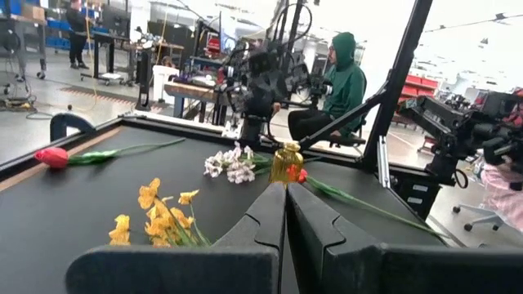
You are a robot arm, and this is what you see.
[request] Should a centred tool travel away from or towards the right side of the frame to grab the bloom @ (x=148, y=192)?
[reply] Away from.
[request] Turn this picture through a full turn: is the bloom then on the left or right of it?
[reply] Left.
